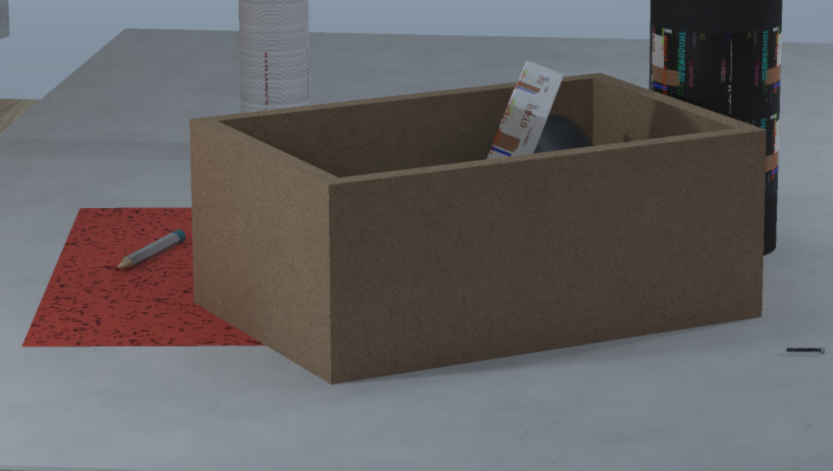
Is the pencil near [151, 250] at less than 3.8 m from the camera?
Yes
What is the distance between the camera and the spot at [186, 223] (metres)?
2.19 m
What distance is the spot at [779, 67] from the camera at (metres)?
2.08 m
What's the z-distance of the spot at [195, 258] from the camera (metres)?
1.98 m
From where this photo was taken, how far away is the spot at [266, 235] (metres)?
1.88 m
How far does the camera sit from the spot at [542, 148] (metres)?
1.99 m
